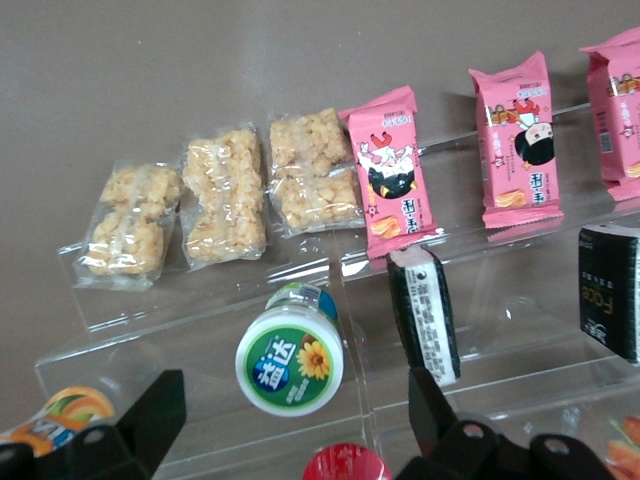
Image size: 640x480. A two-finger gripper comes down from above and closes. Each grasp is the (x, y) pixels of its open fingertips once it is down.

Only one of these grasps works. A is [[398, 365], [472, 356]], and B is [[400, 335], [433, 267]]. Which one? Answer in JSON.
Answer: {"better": "A", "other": "too_narrow"}

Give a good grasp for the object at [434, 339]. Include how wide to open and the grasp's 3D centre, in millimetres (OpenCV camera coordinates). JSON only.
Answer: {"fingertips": [[377, 317], [459, 301]], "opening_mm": 53, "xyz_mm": [60, 44, 246]}

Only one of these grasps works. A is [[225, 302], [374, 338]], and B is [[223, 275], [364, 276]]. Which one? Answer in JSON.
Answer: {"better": "A", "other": "slips"}

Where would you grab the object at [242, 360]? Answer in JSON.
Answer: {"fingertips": [[231, 325], [358, 363]]}

